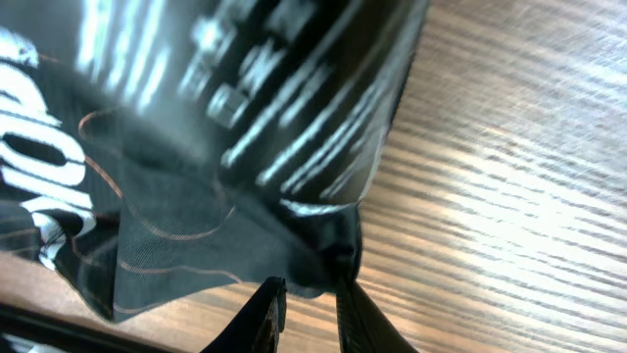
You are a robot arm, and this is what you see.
If you measured straight from the surface at 483,130 to the surface at 85,78 with a ruler, what would you get (millimetres)? -> 119
Let me know the depth of the surface at 483,130. In millimetres, please. -> 94
Distance between the surface at 506,221 and the surface at 391,222 please
In millimetres, please. -> 40
Guess how far the surface at 387,224 is from the lens. In millimetres, please. -> 122
Okay, the surface at 68,35 versus the surface at 506,221: which one's closer to the camera? -> surface at 68,35
